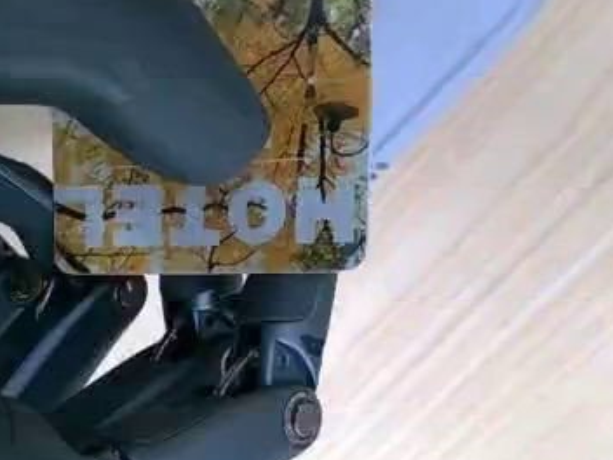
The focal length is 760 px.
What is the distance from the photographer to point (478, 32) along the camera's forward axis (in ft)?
0.50

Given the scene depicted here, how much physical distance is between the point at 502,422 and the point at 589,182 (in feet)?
0.31

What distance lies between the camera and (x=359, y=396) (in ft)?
0.79

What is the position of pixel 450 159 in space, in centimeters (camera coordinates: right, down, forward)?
(3.6, -1.8, 19.5)

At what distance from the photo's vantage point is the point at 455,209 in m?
0.20

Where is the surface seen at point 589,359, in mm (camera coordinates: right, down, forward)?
(91, 42, 249)

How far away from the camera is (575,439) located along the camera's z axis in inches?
10.77

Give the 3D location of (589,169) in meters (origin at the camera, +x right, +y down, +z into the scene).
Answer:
(0.074, -0.016, 0.205)

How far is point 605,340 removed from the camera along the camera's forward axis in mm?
245

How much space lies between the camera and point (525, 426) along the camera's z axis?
26.4cm

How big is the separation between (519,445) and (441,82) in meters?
0.16

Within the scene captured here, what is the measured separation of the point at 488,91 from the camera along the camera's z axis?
185mm

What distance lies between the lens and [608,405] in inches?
10.39

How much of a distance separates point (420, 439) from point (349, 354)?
0.172ft

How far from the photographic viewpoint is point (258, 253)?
115 mm
